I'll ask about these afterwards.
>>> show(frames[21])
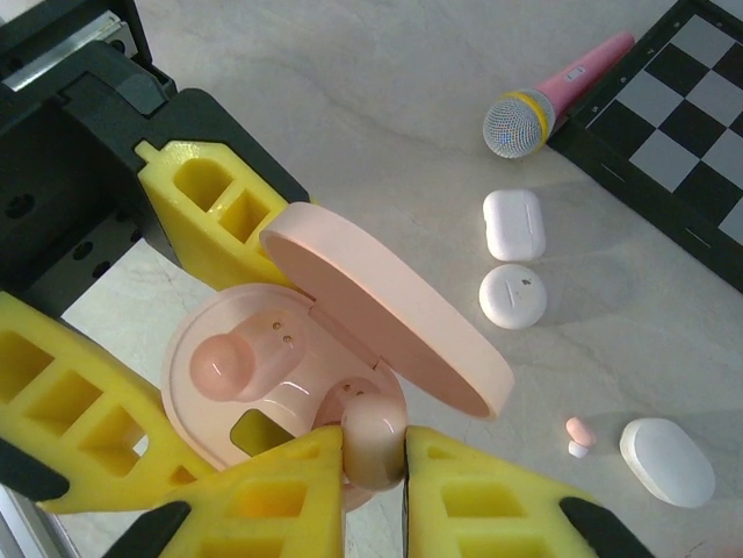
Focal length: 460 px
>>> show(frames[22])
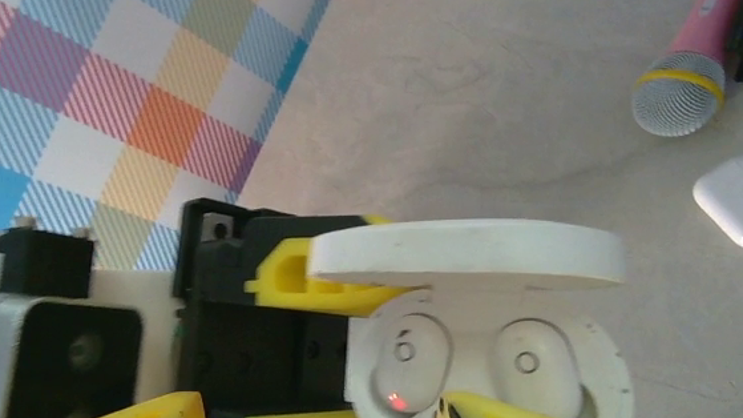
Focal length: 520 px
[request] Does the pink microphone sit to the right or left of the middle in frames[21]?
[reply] Right.
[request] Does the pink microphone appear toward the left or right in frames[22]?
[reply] Right.
